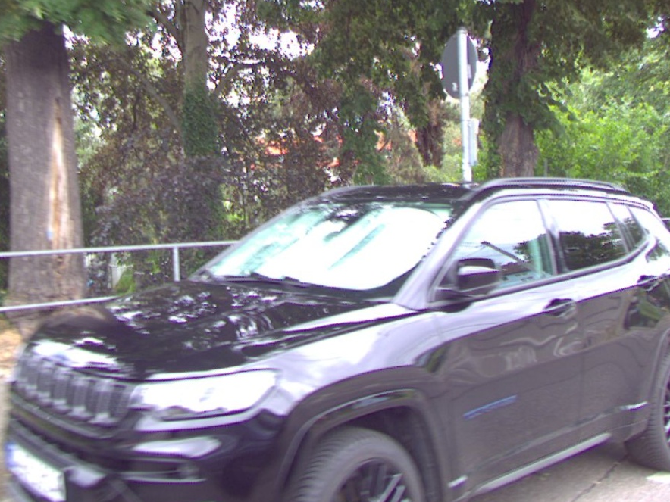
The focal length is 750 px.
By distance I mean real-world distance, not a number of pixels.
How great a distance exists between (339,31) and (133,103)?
4.82 m

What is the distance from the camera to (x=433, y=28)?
13.2 m

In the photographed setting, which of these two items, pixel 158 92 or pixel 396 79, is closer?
pixel 396 79

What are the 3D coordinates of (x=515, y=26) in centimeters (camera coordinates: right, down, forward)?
(269, -331, 1181)

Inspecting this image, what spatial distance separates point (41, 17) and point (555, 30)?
27.2 ft

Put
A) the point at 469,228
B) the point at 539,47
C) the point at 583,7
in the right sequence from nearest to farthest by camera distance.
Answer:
the point at 469,228 → the point at 583,7 → the point at 539,47

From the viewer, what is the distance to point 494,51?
12.1 meters

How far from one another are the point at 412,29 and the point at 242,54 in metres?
4.23

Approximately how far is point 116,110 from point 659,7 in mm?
10215

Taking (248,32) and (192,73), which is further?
(248,32)

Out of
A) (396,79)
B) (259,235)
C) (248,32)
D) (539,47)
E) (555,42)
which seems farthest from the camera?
(248,32)

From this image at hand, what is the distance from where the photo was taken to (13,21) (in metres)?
5.72

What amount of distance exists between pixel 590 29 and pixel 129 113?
10.4 meters

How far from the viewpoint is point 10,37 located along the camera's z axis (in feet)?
21.6

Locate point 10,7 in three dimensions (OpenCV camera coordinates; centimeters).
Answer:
(-270, -195, 584)

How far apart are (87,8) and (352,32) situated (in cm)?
855

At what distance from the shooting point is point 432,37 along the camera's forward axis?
43.8 feet

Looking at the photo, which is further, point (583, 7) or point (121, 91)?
point (121, 91)

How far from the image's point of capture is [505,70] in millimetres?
11930

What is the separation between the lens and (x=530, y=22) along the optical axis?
10.5 meters

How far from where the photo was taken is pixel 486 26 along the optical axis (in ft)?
42.5

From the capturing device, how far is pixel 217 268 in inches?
157

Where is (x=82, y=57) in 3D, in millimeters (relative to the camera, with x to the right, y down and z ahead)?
(-5061, -3713, 14333)
